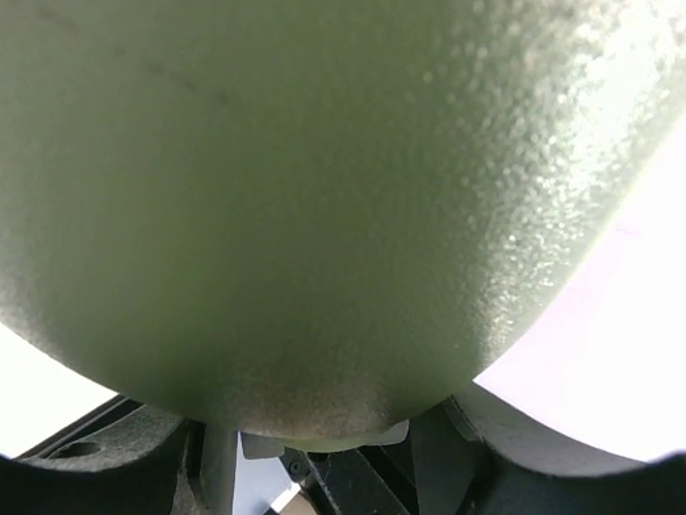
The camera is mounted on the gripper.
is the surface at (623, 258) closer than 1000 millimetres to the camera Yes.
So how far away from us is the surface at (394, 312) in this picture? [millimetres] 63 millimetres.
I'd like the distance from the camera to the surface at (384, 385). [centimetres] 7.6 centimetres.
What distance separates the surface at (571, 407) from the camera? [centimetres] 78.6 centimetres.
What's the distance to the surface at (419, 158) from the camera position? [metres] 0.049 metres.
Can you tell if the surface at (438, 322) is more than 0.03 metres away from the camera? Yes.
